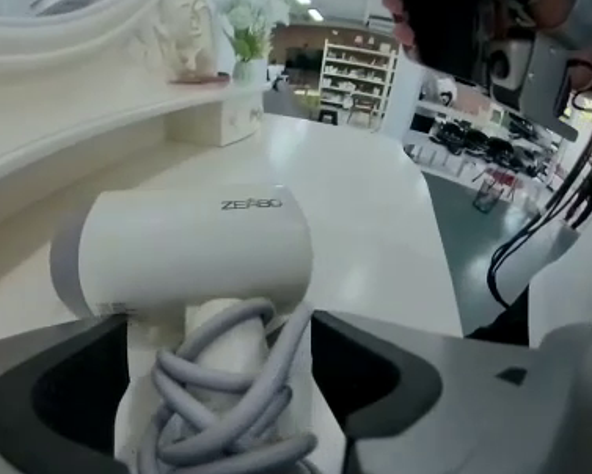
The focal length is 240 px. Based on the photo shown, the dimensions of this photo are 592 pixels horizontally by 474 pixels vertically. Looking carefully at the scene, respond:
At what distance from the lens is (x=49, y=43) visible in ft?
0.306

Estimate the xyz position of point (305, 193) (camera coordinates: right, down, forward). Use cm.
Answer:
(1.1, -4.8, 26.7)

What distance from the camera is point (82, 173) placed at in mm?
211

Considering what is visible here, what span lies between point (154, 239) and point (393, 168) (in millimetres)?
379

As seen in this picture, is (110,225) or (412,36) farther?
(412,36)

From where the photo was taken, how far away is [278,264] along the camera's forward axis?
0.094 metres

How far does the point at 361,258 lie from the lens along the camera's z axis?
19.9cm

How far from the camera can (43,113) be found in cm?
12.8

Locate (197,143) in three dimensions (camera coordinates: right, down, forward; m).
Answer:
(-0.159, -0.155, 0.346)

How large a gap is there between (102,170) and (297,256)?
30.2cm

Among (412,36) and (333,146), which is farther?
(333,146)

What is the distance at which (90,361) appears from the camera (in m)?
0.062

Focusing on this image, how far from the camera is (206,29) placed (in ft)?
0.971

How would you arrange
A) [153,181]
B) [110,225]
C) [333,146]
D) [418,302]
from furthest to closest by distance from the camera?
[333,146], [153,181], [418,302], [110,225]

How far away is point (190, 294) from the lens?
3.60 inches

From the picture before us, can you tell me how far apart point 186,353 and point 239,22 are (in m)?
0.527

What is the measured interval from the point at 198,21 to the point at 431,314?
19.35 inches

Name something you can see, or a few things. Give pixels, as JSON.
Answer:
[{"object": "coiled grey cord", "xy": [228, 426]}]
